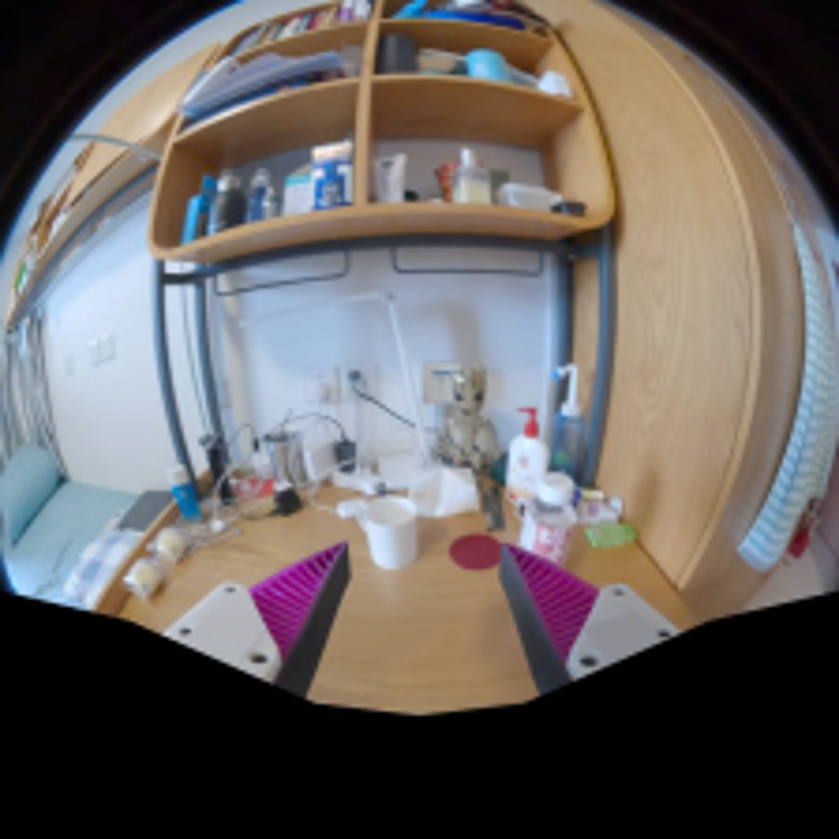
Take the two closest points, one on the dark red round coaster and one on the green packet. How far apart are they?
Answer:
15 cm
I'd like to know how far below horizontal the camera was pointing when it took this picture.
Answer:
21 deg
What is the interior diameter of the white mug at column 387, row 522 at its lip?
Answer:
7 cm
